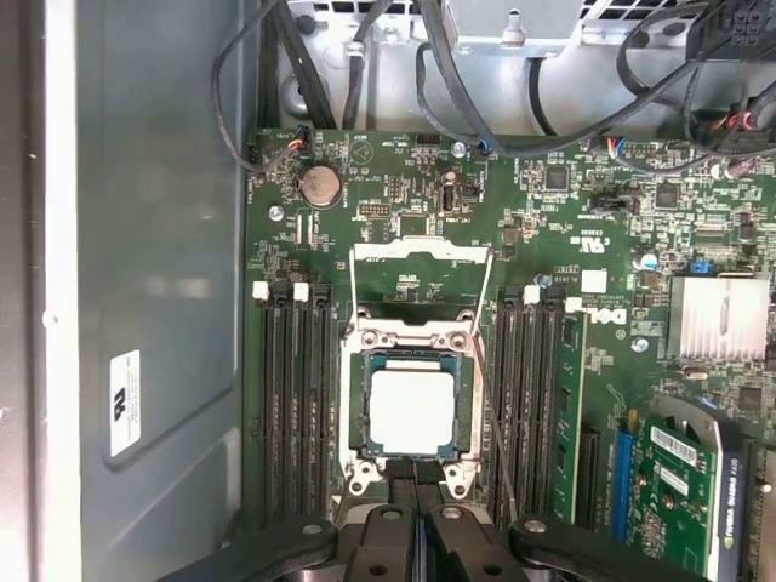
**How wide should I open the fingers to get around the silver heatsink (m)? Answer in JSON.**
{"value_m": 0.049}

